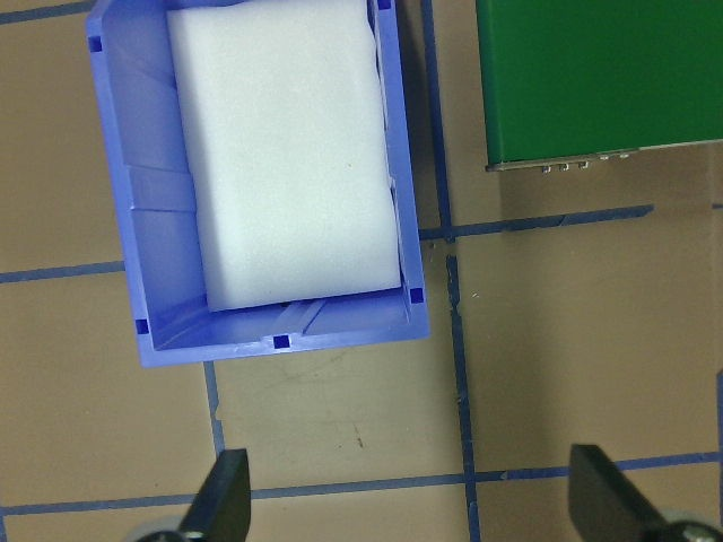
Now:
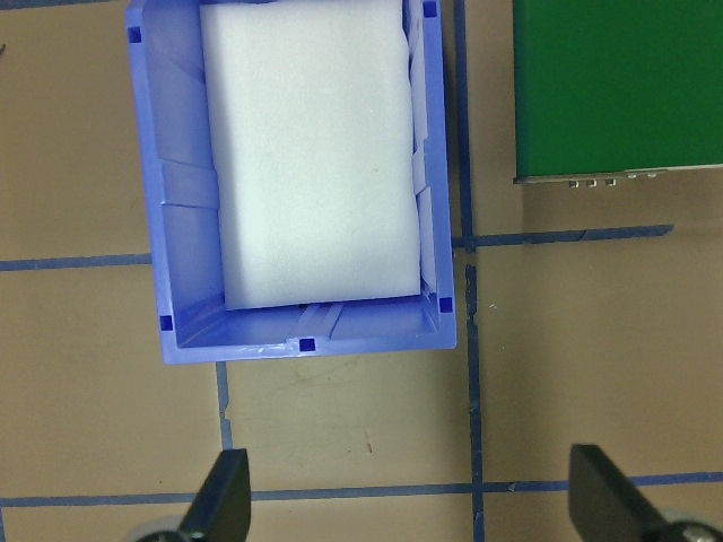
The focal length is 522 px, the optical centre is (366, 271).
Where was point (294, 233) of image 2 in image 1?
[271, 232]
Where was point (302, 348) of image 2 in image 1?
[276, 345]
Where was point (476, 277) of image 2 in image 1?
[457, 267]
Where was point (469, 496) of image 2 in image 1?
[462, 486]
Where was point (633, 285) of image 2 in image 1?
[615, 267]
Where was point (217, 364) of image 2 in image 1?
[205, 365]
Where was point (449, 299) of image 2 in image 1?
[419, 290]
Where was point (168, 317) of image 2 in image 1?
[144, 321]
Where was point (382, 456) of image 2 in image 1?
[373, 450]
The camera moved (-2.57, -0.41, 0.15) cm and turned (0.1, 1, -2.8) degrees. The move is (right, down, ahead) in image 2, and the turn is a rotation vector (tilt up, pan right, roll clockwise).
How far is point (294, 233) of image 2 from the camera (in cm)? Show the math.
Same point in image 1: (271, 232)
Lens distortion: small
With the camera's turn undone = (271, 232) rotated by (-0.1, -1, 2.8) degrees = (264, 228)
Shift in x = 264 - 294 = -30 px
Pixels from centre = 264 - 366 = -102 px
Depth = (focal length * move right - pixels from centre * move ahead) / shift = (522 * (-2.57) - (-102) * 0.15) / (-30) = (-1341.54 - (-15.3)) / (-30) = -1326.24 / (-30) = 44.2 cm
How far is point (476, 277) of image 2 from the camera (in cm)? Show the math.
Same point in image 1: (457, 267)
Lens distortion: small
With the camera's turn undone = (457, 267) rotated by (-0.1, -1, 2.8) degrees = (448, 272)
Shift in x = 448 - 476 = -28 px
Pixels from centre = 448 - 366 = 82 px
Depth = (focal length * move right - pixels from centre * move ahead) / shift = (522 * (-2.57) - 82 * 0.15) / (-28) = (-1341.54 - 12.3) / (-28) = -1353.84 / (-28) = 48.4 cm
